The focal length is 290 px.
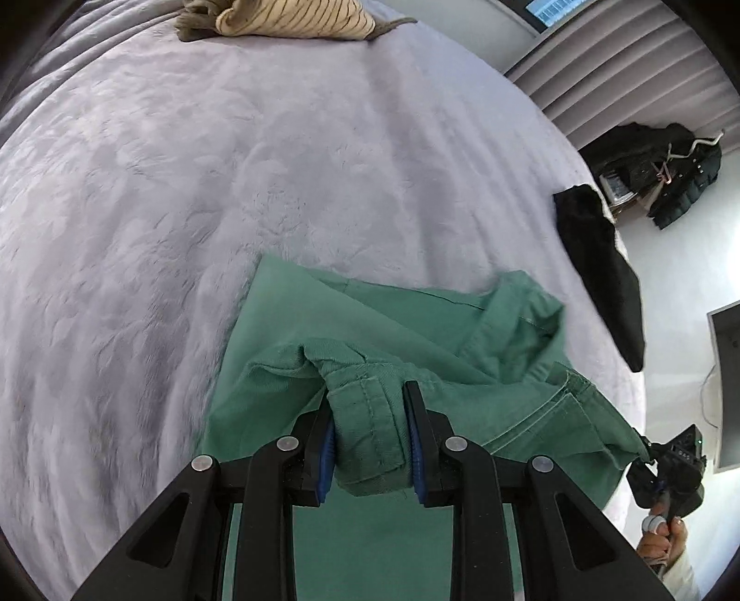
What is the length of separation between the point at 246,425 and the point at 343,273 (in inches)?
5.14

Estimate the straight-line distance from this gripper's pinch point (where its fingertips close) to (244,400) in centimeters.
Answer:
7.2

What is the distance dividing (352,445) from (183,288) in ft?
0.512

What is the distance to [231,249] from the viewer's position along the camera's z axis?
0.609 feet

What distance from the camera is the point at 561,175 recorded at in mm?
569

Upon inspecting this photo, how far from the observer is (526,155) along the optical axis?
463 mm

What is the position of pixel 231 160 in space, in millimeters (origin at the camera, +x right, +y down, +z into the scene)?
(-122, -136, 200)

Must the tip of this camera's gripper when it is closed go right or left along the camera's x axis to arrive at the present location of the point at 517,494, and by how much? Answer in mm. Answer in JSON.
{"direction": "right", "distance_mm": 40}

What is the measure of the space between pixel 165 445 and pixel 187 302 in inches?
3.85

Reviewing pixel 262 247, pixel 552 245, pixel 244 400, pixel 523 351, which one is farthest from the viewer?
pixel 552 245

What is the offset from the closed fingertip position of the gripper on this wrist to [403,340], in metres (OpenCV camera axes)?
(0.022, -0.018, 0.071)

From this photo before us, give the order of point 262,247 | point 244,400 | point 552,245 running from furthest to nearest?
point 552,245, point 262,247, point 244,400

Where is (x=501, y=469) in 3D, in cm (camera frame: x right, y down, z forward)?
(3.7, 4.3, 6.6)

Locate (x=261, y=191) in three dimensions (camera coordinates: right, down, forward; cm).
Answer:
(-9.0, -10.2, 20.5)

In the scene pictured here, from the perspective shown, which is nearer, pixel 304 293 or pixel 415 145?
pixel 304 293

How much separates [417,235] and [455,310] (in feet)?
0.257

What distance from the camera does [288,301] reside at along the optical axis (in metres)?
0.178

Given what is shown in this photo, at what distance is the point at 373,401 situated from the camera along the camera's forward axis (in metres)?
0.099

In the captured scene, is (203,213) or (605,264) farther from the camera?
(605,264)

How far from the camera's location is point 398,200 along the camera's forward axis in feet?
0.844

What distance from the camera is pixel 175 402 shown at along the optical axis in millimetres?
145

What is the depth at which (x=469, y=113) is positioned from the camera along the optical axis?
400 mm

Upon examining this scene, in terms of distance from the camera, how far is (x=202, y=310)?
168mm

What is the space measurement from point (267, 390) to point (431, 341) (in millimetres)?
126

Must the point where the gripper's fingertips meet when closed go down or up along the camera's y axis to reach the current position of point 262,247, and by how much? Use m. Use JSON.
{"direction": "up", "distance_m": 0.086}

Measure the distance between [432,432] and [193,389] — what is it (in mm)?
151
